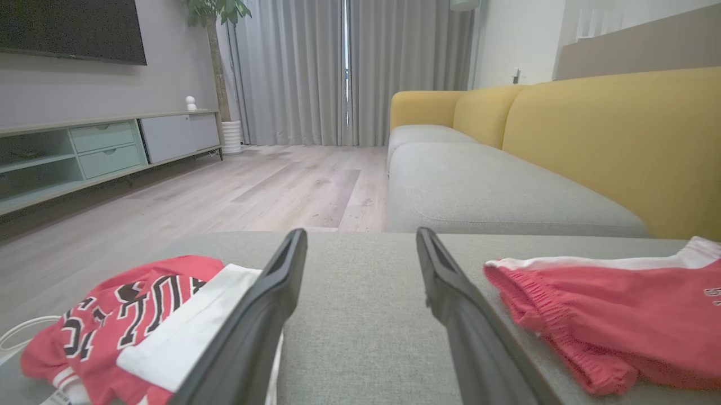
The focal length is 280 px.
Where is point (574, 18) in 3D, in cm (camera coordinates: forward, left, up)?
(144.6, -117.9, 108.5)

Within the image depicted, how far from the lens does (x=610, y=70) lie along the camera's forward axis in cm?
115.7

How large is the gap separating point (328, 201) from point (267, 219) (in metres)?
0.39

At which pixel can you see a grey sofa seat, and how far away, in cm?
[495,190], 70.3 cm

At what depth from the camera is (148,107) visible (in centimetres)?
229.9

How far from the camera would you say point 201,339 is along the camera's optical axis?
19.0 centimetres

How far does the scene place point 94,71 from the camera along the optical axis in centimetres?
181.9

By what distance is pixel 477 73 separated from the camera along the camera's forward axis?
9.827 feet

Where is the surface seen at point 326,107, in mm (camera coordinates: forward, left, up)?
(3592, 442, 1406)

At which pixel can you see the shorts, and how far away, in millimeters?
(608, 315), 203 millimeters

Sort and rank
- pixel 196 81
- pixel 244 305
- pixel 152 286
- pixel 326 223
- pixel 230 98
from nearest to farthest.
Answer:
pixel 244 305 → pixel 152 286 → pixel 326 223 → pixel 196 81 → pixel 230 98

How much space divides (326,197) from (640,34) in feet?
5.36

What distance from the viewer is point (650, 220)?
63.8 cm

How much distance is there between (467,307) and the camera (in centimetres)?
7.0

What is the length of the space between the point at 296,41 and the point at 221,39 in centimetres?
90.6

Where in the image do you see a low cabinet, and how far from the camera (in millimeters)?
(102,146), 1588 millimeters

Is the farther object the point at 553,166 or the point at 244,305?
the point at 553,166

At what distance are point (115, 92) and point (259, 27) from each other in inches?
79.03

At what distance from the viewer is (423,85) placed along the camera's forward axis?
3.42 meters

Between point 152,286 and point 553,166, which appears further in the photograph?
point 553,166
